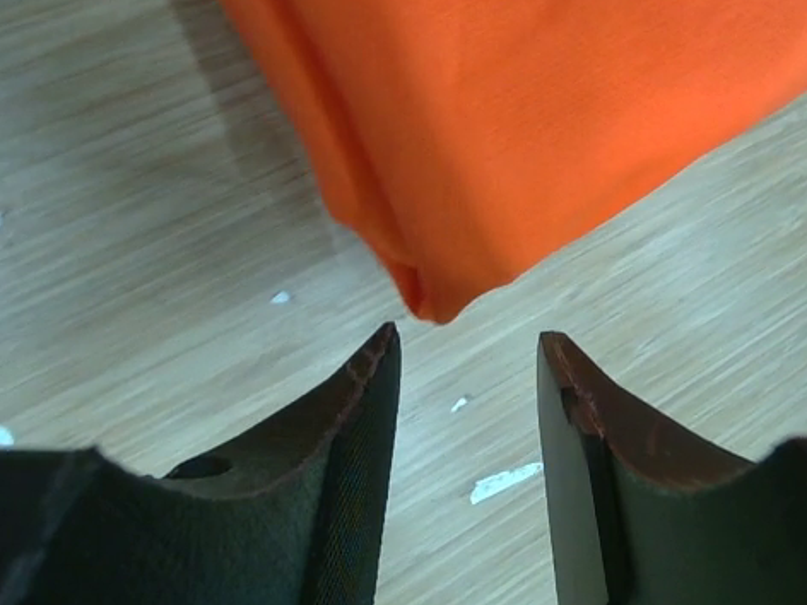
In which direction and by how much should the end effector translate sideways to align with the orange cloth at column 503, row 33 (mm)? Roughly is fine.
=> Right by 6 millimetres.
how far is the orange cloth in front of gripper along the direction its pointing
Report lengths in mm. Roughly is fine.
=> 22 millimetres.
